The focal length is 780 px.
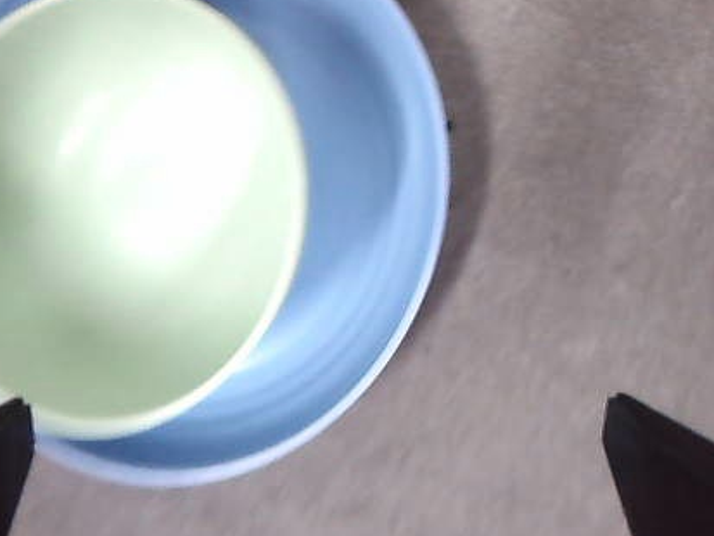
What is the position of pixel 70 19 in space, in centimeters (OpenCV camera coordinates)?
(-9.2, -8.0, 24.4)

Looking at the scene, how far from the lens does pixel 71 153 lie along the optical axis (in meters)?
0.274

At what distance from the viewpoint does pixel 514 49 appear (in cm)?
28.0

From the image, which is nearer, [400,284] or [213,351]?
[213,351]

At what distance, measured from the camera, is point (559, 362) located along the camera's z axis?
27.1 centimetres

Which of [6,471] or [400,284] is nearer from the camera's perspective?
[6,471]

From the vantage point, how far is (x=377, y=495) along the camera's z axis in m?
0.281

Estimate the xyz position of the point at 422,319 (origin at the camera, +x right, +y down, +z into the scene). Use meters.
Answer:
(0.023, 0.018, 0.282)

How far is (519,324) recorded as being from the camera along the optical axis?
275 millimetres

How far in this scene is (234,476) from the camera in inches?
11.46

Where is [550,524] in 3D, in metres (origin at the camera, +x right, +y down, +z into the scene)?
(0.064, 0.086, 0.269)

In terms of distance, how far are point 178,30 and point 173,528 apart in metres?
0.182

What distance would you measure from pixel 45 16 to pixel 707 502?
228 mm

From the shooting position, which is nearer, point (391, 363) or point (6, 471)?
point (6, 471)

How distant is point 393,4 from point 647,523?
0.654ft

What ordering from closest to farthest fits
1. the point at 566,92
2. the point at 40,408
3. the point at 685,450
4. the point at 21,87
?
1. the point at 685,450
2. the point at 40,408
3. the point at 21,87
4. the point at 566,92

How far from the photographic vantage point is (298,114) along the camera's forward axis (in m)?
0.295

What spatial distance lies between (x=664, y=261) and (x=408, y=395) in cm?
9.8

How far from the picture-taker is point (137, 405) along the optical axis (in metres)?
0.234

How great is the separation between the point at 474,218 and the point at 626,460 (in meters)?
0.170

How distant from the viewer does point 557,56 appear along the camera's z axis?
0.277 metres

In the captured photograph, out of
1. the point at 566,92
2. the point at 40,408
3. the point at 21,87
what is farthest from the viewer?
the point at 566,92

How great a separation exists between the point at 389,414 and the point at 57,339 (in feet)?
0.385
